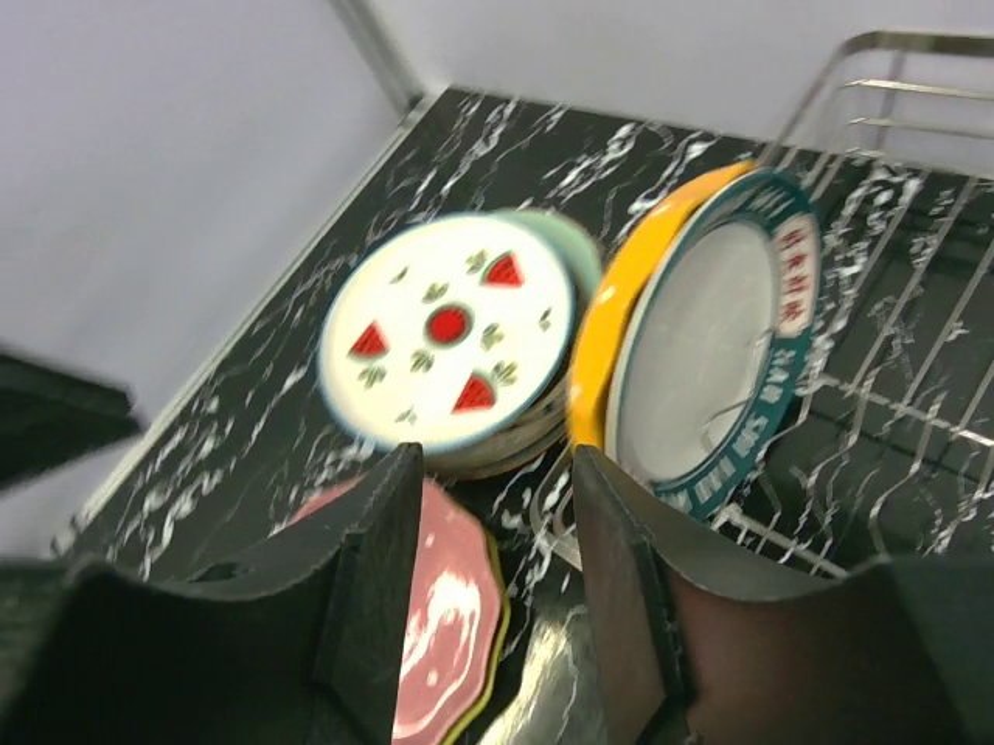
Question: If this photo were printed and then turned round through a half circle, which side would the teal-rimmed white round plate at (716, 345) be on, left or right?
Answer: Left

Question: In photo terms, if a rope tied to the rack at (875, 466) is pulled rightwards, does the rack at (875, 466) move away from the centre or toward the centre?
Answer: Away from the centre

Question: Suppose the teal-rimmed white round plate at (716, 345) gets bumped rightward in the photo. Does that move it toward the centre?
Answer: No

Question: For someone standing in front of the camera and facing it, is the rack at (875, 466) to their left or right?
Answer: Left

